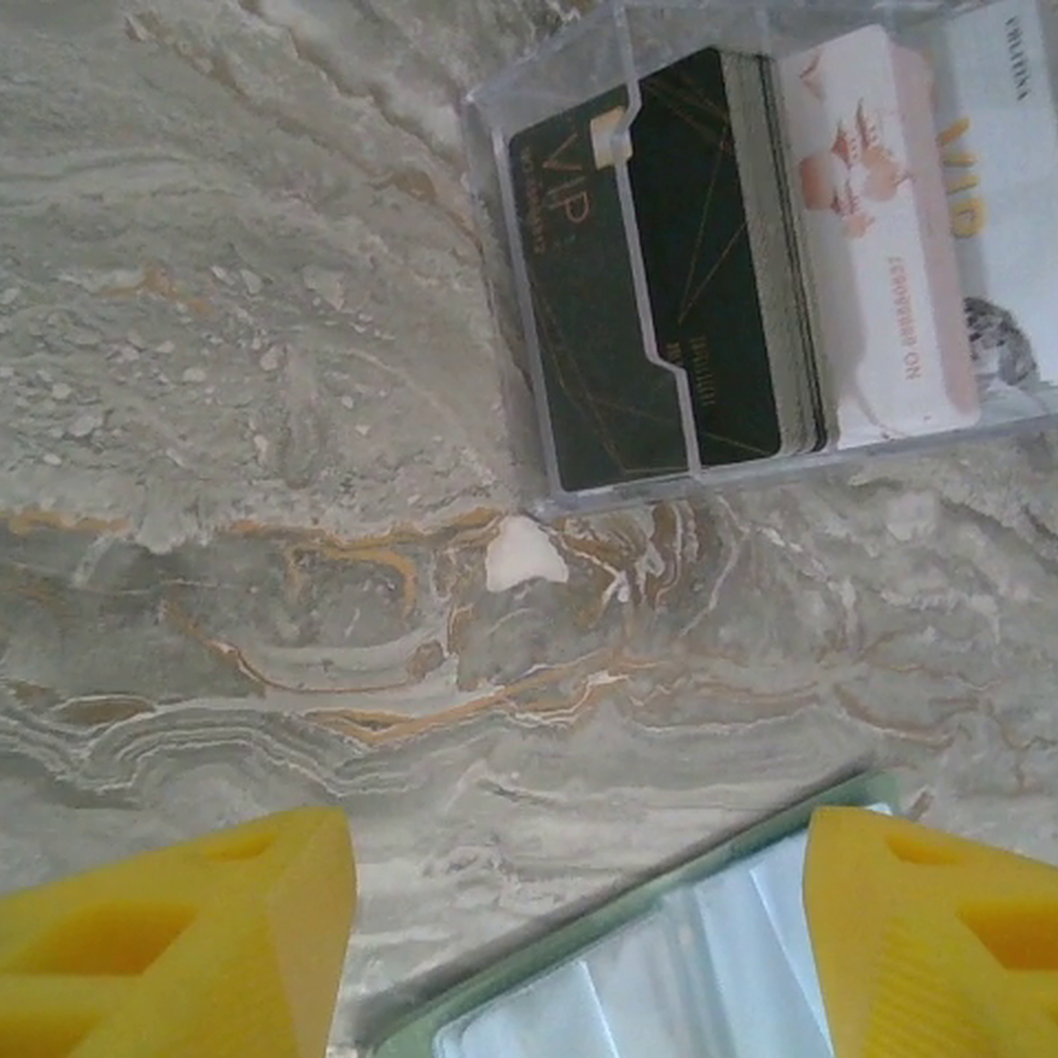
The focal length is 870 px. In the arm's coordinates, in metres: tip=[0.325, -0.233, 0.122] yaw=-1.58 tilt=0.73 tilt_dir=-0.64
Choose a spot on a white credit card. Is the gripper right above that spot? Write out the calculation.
White credit card: pixel (867, 170)
Where the gripper would land: (348, 743)
Error right in the image ≈ 0.094 m
Error up in the image ≈ 0.124 m
Image right, in the arm's axes = (cos(yaw), sin(yaw)) = (cos(-1.58), sin(-1.58)) = (-0.009, -1.000)
Image up, in the arm's axes = (-sin(yaw), cos(yaw)) = (1.000, -0.009)
Move = error right · image right + error up · image up = 0.094 · (-0.009, -1.000) + 0.124 · (1.000, -0.009) = (0.123, -0.095) m
Target = tip + move = (0.325, -0.233) + (0.123, -0.095) = (0.448, -0.328) m
Length of the move = √(0.123² + (-0.095)²) = 0.155 m
Lined up (within 0.02 m)? 0.155 ≥ 0.02, so no
